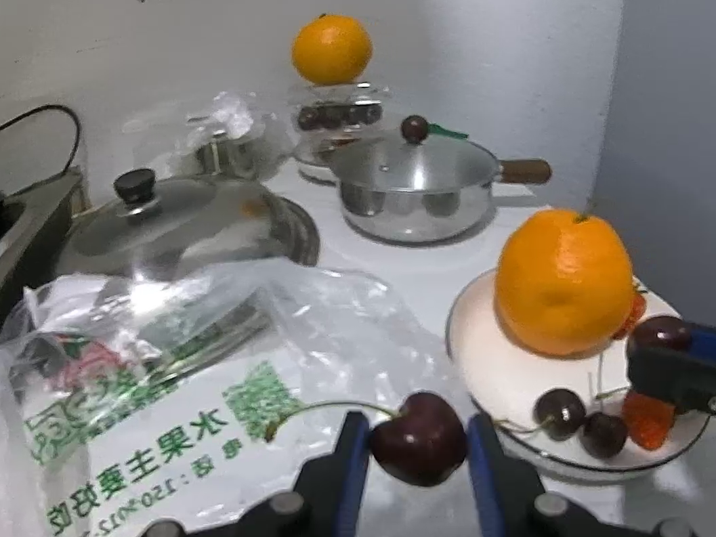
**10 millimetres wide hole, the dark cherry pass or not**
Nope.

**How far off is the white plate from whoever took this picture?**
186 millimetres.

**If you stretched a string from the white plate @ (560, 461) straight to the printed plastic bag @ (160, 427), how long would it be?**
241 millimetres.

